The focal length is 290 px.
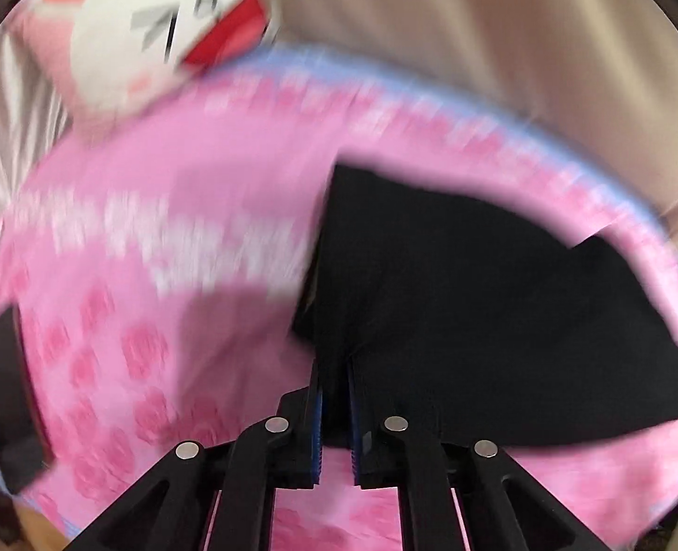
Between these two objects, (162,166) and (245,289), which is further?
(162,166)

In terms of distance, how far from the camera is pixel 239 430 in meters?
0.14

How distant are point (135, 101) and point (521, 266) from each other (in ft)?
1.54

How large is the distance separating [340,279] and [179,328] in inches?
4.25

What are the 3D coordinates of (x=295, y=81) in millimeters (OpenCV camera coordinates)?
(-62, -288, 355)

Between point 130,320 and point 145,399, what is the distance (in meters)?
0.06

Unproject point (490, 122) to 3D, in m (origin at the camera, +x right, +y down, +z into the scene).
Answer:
(0.253, -0.261, 0.389)

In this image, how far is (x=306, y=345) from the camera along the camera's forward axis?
17.2 cm

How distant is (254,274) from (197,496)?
15.5 cm

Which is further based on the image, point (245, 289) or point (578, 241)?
point (578, 241)

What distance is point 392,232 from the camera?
0.19 meters

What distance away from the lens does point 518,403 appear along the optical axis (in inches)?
5.76

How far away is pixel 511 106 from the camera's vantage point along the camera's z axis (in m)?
0.38

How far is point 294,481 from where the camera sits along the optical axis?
0.06 meters

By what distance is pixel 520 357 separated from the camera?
16.2 centimetres

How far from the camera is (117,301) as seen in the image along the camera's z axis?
16.5 centimetres

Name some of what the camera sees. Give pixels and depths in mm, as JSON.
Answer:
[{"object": "pink flowered bed sheet", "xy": [147, 309], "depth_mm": 166}, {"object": "black pants", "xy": [475, 309], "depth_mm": 176}]

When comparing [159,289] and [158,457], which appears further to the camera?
[159,289]
